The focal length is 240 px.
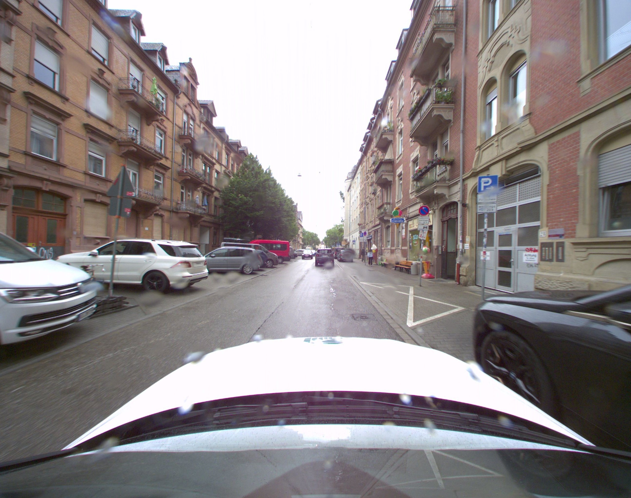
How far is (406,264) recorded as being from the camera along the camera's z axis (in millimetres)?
16082

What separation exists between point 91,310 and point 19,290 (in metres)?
1.09

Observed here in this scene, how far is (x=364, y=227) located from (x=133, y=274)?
29.1 m

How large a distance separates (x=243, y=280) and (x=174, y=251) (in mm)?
4427

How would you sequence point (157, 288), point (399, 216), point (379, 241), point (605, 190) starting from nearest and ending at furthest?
point (605, 190) → point (157, 288) → point (399, 216) → point (379, 241)

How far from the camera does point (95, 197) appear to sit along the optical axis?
47.9ft

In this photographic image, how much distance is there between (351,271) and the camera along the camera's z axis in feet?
51.6

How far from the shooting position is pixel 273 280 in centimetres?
1189

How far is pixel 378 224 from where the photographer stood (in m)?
24.3

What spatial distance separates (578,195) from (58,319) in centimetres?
1025

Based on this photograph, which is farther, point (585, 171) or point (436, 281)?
point (436, 281)

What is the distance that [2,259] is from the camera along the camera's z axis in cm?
328

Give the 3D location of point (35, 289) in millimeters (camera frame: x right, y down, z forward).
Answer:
(-4006, 581, 3321)

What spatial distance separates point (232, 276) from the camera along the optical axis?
13312mm

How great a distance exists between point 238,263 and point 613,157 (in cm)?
1475

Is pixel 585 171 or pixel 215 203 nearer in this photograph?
pixel 585 171

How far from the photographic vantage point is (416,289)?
881 centimetres

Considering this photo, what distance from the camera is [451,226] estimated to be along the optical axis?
1205 cm

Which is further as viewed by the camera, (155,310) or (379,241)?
(379,241)

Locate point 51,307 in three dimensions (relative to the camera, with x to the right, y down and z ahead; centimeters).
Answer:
(-392, 86, 344)

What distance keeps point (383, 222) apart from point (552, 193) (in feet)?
54.3

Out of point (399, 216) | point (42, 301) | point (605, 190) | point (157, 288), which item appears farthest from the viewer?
point (399, 216)

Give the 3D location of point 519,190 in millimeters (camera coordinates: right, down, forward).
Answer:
(6183, -1752, 7311)
